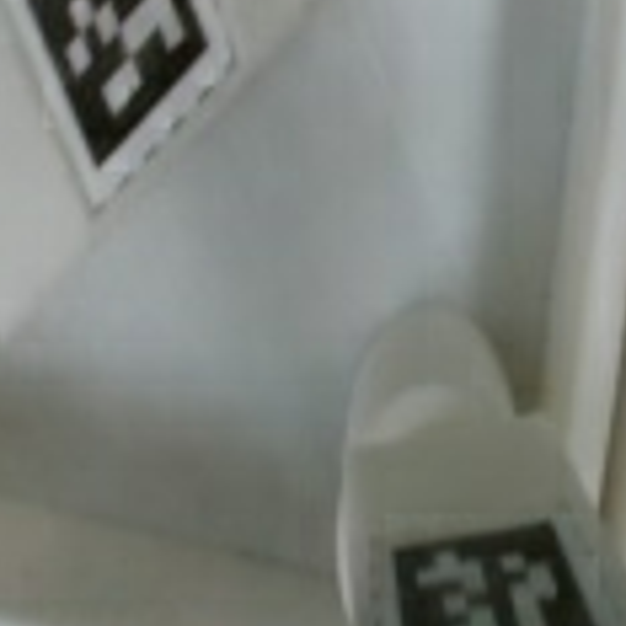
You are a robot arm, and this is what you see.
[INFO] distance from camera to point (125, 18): 13 centimetres
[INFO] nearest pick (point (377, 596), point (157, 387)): point (377, 596)
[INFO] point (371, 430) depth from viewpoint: 14 centimetres
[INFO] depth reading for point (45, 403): 17 centimetres
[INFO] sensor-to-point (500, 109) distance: 15 centimetres
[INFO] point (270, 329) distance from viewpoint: 16 centimetres
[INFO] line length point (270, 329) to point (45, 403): 4 centimetres
